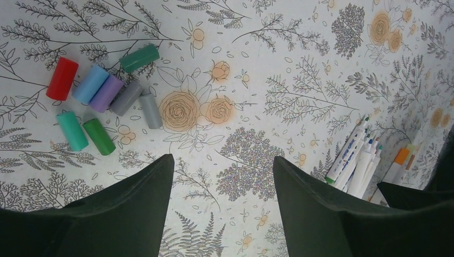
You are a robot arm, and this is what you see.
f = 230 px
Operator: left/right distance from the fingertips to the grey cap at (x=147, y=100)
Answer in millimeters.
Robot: 66 millimeters left.
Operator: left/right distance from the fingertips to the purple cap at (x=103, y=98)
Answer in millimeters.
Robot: 96 millimeters left.
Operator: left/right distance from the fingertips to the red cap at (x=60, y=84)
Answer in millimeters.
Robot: 119 millimeters left.
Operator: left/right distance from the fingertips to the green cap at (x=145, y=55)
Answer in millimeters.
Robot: 64 millimeters left.
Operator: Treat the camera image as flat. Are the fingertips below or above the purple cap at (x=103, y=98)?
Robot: Below.
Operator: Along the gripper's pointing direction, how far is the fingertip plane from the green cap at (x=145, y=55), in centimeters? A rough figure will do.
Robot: 8 centimeters.
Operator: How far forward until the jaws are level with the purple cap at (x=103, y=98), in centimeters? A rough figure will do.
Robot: 5 centimeters.
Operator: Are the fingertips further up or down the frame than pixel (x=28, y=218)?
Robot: Up.
